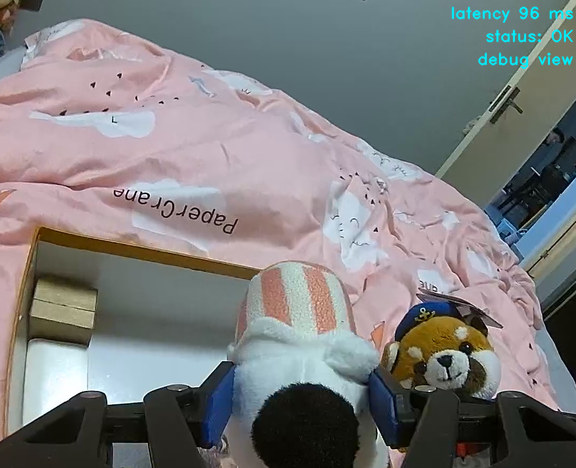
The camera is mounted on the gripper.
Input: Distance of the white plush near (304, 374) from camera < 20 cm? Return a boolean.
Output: true
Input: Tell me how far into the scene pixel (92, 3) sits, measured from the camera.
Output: 149.9 cm
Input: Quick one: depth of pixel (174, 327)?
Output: 40.6 cm
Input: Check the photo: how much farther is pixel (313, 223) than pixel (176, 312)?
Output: 21.0 cm
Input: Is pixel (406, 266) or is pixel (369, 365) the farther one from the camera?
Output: pixel (406, 266)
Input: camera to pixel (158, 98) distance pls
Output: 68.7 cm
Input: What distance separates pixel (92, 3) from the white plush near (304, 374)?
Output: 203.9 cm
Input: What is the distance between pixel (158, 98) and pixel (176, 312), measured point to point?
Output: 46.6 cm
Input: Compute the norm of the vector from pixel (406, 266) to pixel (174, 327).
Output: 38.8 cm
